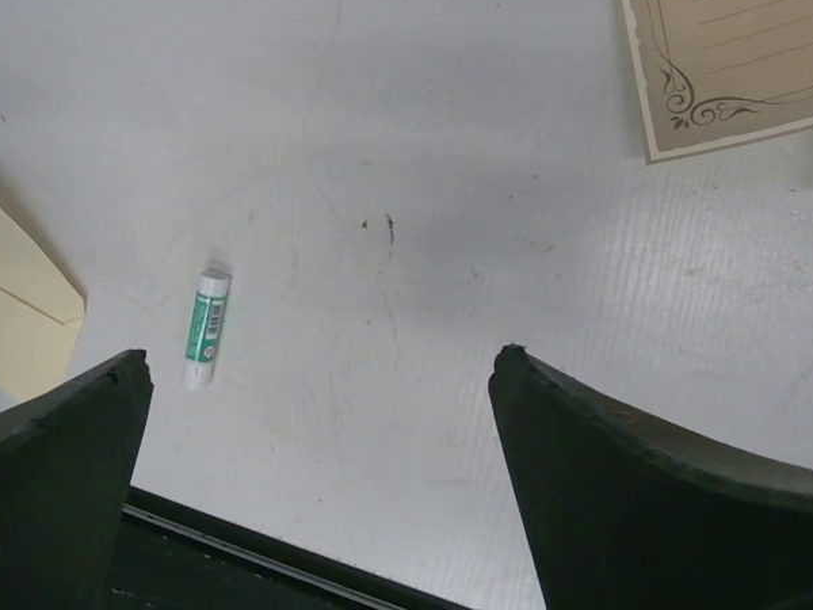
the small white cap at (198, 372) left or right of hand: Left.
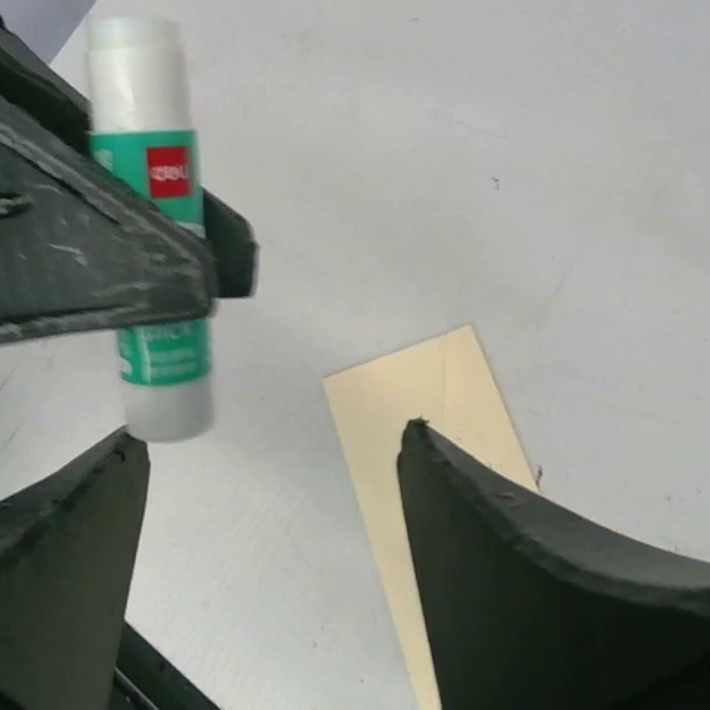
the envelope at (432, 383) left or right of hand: Right.
